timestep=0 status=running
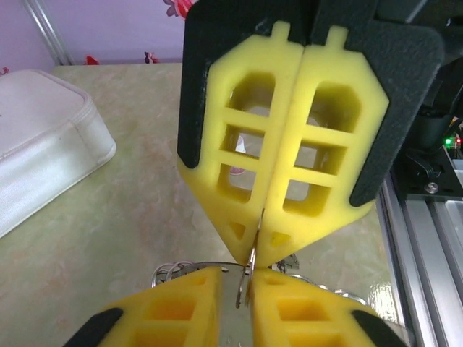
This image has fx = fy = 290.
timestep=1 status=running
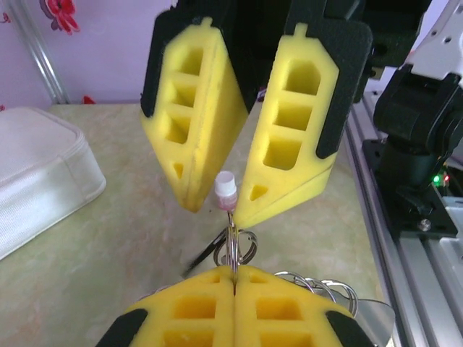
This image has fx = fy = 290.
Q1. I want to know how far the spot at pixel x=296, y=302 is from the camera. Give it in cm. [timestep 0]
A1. approx. 7.2 centimetres

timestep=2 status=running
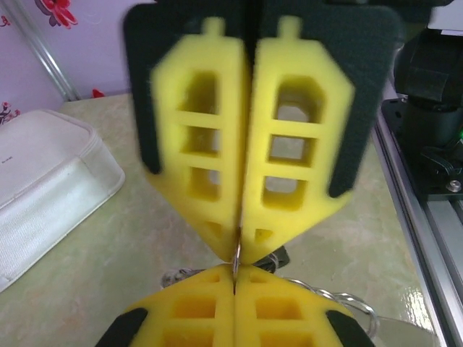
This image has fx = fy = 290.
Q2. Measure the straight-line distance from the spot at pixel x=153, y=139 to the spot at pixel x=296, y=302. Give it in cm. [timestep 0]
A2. approx. 43.2 centimetres

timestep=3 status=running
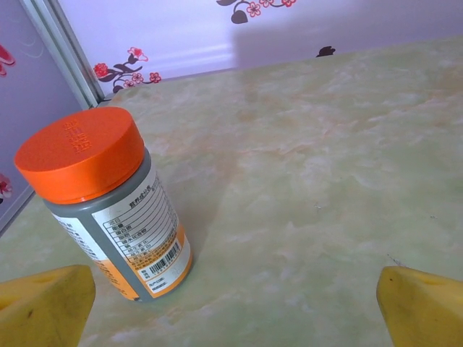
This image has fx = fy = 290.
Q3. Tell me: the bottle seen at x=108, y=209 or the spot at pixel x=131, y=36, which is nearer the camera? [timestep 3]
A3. the bottle seen at x=108, y=209

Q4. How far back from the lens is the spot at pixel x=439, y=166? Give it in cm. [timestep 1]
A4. approx. 33.9 centimetres

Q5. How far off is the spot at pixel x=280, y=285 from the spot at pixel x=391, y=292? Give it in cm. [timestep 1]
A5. approx. 27.0 centimetres

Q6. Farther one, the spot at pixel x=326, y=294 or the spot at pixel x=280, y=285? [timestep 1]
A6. the spot at pixel x=326, y=294

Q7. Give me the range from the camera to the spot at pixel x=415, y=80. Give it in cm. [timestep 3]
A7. approx. 31.9 centimetres

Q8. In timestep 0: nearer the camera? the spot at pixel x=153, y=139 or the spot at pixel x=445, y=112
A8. the spot at pixel x=445, y=112

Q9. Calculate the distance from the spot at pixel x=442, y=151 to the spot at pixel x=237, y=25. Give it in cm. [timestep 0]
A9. approx. 41.1 centimetres

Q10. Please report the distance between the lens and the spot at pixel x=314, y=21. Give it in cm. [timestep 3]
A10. approx. 42.0 centimetres

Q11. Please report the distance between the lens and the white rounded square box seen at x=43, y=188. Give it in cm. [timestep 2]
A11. approx. 35.0 centimetres

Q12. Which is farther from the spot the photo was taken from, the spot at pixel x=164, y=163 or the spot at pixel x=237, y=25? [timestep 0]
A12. the spot at pixel x=164, y=163

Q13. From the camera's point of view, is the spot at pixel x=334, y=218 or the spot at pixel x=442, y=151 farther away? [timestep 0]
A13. the spot at pixel x=442, y=151

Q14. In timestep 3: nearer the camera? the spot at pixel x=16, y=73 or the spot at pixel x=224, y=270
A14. the spot at pixel x=224, y=270

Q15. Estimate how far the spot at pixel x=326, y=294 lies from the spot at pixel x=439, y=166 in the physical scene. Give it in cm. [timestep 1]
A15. approx. 21.4 centimetres

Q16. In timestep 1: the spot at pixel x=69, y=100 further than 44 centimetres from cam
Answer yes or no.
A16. yes

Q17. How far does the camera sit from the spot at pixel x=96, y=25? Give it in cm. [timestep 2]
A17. approx. 65.6 centimetres

